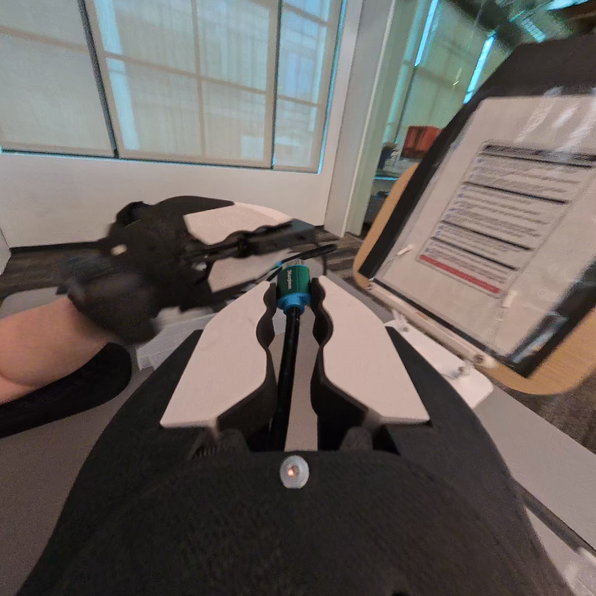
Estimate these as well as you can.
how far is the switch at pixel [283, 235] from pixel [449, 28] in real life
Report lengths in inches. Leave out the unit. 204.5
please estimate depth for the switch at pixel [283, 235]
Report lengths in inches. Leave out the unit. 8.4
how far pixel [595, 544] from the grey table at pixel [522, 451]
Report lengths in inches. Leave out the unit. 3.9
